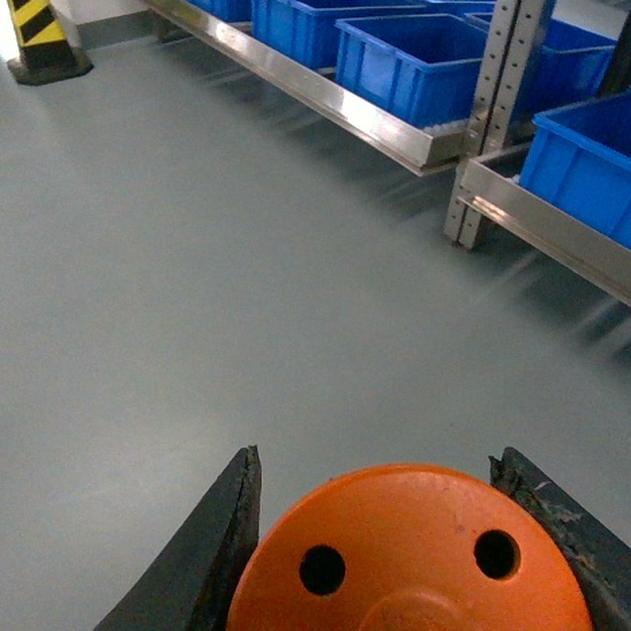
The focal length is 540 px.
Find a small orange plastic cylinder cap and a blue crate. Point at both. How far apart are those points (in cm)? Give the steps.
Small orange plastic cylinder cap: at (395, 546), depth ≈ 6.9 cm
Blue crate: at (611, 159), depth ≈ 99.4 cm
Difference in the image plane ≈ 63.0 cm
Depth difference = 99.4 - 6.9 = 92.5 cm
Distance = √(difference in the image plane² + depth difference²) = √(63.0² + 92.5²) = 111.9 cm
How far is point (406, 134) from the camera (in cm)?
134.5
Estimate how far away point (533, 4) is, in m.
1.088
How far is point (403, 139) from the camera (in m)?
1.355
